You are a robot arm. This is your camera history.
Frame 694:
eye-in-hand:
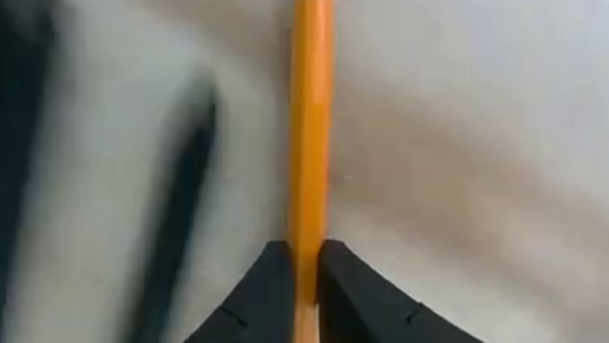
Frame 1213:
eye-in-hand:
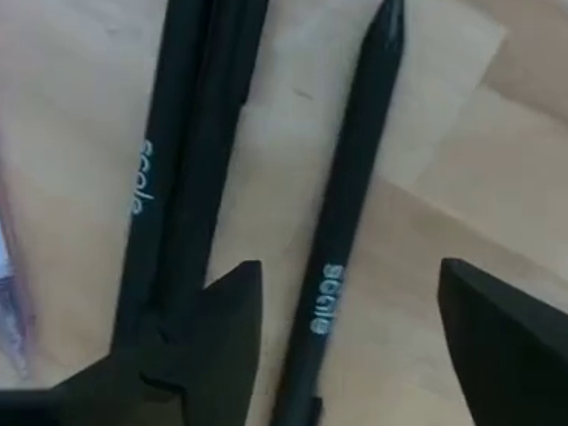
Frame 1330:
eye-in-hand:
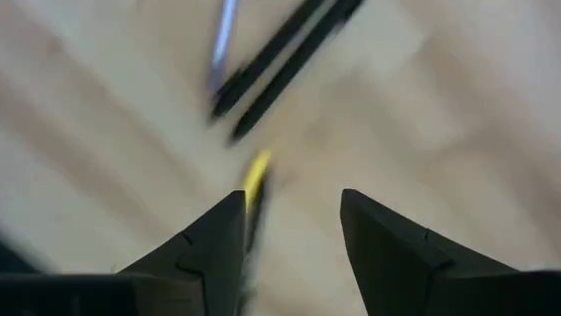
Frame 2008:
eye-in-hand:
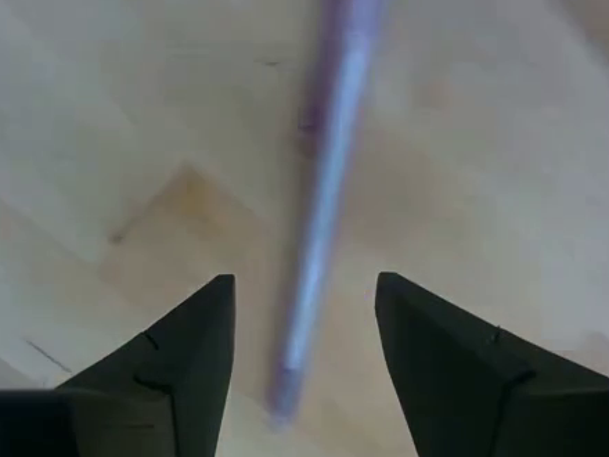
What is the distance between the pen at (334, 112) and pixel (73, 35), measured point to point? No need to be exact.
6 cm
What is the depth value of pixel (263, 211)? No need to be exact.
12 cm
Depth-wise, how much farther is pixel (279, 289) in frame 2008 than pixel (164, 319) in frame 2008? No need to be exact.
5 cm
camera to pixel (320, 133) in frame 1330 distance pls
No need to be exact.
22 cm
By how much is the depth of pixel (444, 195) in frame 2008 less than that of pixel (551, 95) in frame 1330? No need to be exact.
11 cm
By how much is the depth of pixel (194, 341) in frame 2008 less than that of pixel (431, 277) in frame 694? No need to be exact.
5 cm
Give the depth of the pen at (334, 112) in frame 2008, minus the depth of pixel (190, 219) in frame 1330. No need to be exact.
-13 cm
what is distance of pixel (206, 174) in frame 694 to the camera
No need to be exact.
10 cm
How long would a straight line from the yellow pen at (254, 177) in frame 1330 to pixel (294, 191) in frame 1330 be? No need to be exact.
3 cm
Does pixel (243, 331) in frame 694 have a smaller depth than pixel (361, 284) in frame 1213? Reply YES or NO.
YES
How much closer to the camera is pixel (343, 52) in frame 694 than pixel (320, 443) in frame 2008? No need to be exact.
4 cm
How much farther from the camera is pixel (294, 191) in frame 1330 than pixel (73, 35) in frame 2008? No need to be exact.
14 cm
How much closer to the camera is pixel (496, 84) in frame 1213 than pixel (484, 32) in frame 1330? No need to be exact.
10 cm
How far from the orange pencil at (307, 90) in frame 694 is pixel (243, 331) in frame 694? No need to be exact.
5 cm
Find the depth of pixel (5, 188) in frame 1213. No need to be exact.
13 cm
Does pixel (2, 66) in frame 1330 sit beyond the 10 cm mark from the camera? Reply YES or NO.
YES
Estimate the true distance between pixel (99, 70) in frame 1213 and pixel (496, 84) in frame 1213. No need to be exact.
9 cm
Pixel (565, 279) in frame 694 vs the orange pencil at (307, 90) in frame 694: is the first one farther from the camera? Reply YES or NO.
YES
